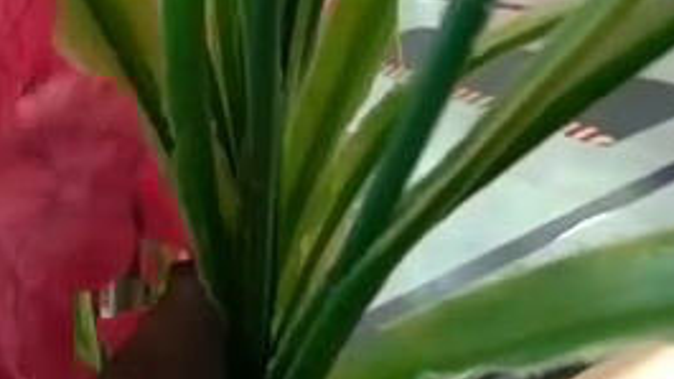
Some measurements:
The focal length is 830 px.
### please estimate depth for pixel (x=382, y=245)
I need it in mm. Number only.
85

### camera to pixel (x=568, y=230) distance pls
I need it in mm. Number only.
2238

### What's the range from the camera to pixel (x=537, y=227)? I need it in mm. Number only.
2254

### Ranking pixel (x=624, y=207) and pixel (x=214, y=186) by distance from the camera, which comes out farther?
pixel (x=624, y=207)

